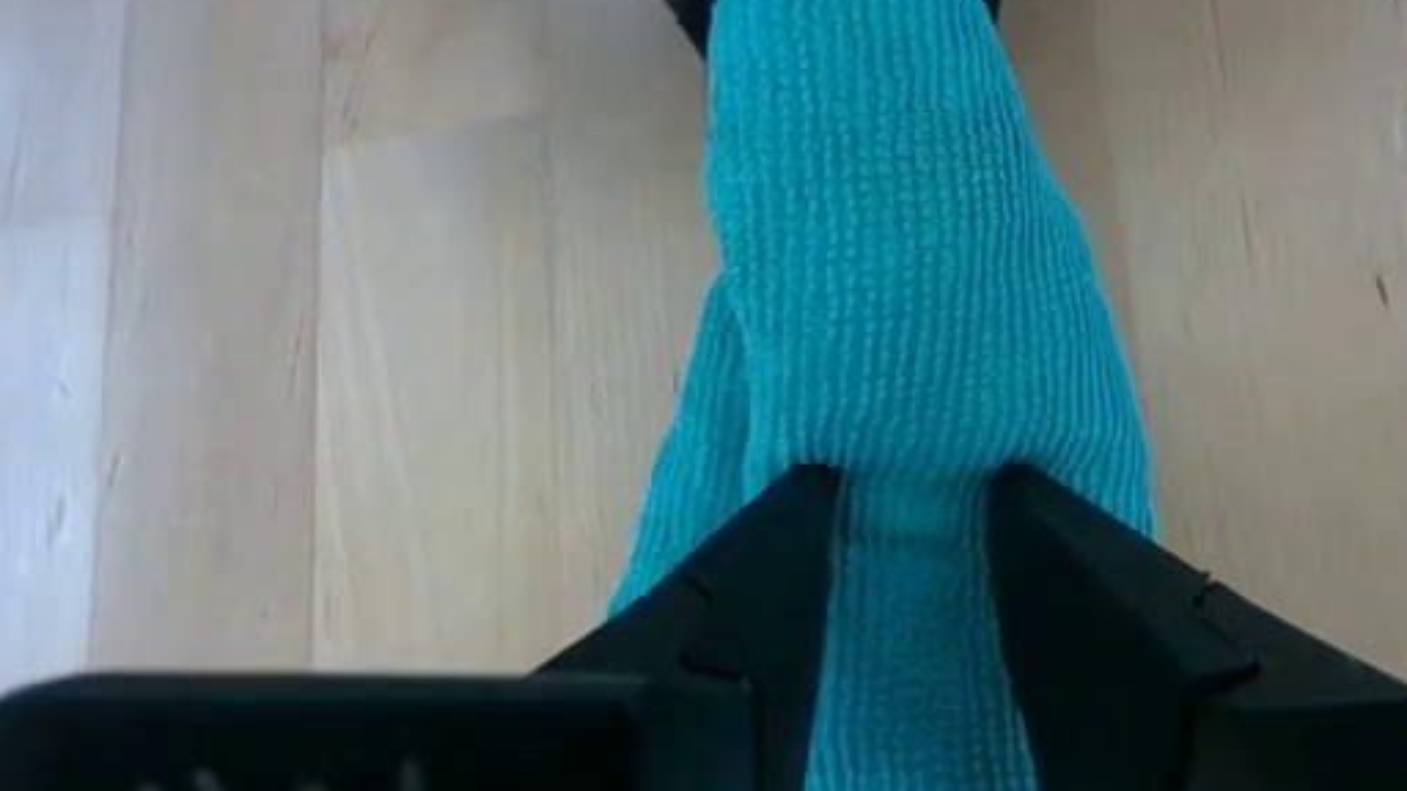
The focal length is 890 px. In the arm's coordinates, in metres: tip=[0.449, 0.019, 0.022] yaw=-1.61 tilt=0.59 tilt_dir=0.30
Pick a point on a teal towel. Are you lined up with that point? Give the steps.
Teal towel: pixel (910, 361)
Going straight down, the gripper lands at: (916, 508)
Error right in the image: about 0.001 m
Error up in the image: about 0.016 m
Image right, in the arm's axes = (cos(yaw), sin(yaw)) = (cos(-1.61), sin(-1.61)) = (-0.039, -0.999)
Image up, in the arm's axes = (-sin(yaw), cos(yaw)) = (0.999, -0.039)
Move = error right * image right + error up * image up = 0.001 * (-0.039, -0.999) + 0.016 * (0.999, -0.039) = (0.016, -0.002) m
New position = tip + move = (0.449, 0.019) + (0.016, -0.002) = (0.465, 0.017) m
Length of the move = sqrt(0.016^2 + (-0.002)^2) = 0.016 m
Lined up (within 0.02 m)? 0.016 < 0.02, so yes
